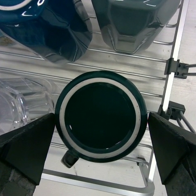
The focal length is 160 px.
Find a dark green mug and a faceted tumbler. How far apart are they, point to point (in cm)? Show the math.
Dark green mug: at (100, 116), depth: about 13.8 cm
Faceted tumbler: at (0, 110), depth: about 13.8 cm
Offset across the image: about 8.8 cm
Depth offset = 13.8 - 13.8 = 0.0 cm
Straight-line distance = sqrt(offset across the image^2 + depth offset^2) = sqrt(8.8^2 + 0.0^2) = 8.8 cm
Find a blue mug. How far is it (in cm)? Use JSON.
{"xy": [37, 24], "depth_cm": 11.8}
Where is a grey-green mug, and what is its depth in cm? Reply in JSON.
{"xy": [134, 21], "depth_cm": 12.1}
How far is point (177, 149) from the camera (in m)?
0.090
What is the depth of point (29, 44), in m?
0.138
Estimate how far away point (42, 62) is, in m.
0.268
